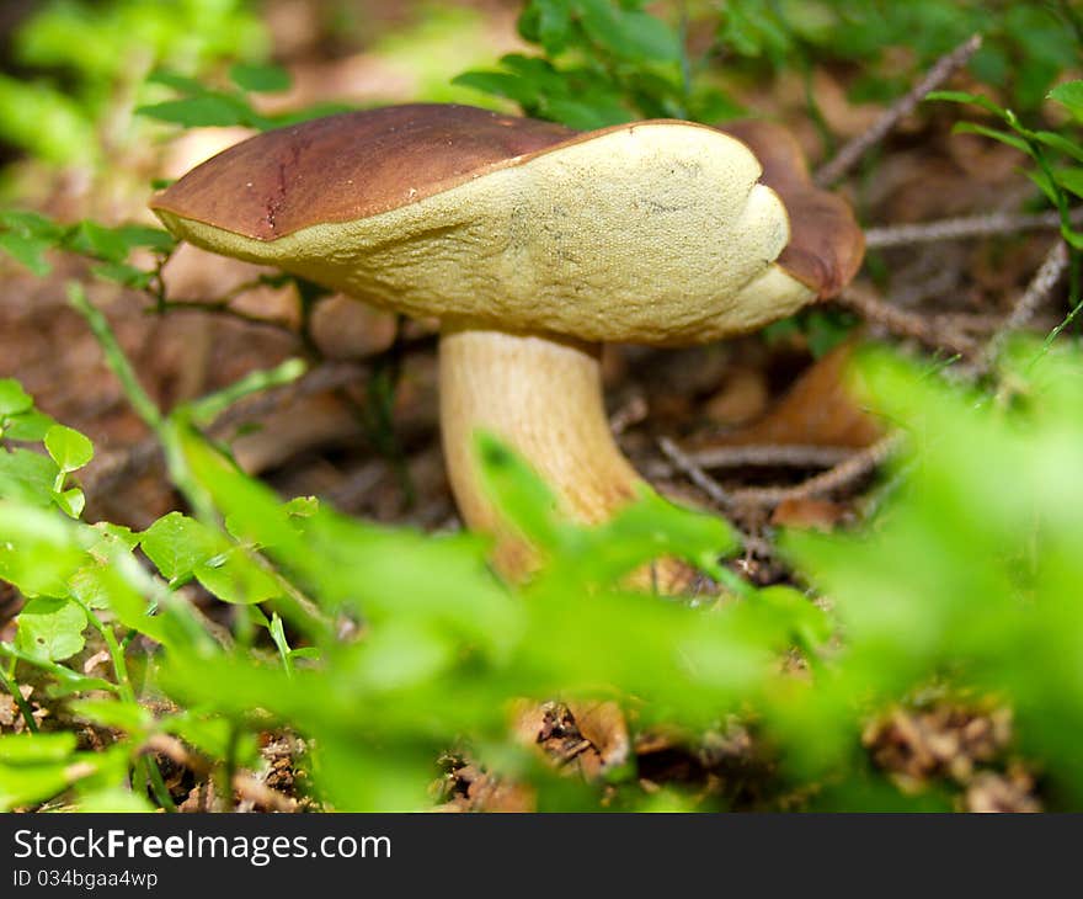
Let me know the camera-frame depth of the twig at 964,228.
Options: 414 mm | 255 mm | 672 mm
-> 255 mm
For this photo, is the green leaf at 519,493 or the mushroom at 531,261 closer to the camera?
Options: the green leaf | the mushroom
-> the green leaf
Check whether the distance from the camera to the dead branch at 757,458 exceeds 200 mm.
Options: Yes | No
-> Yes
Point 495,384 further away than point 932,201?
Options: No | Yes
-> No
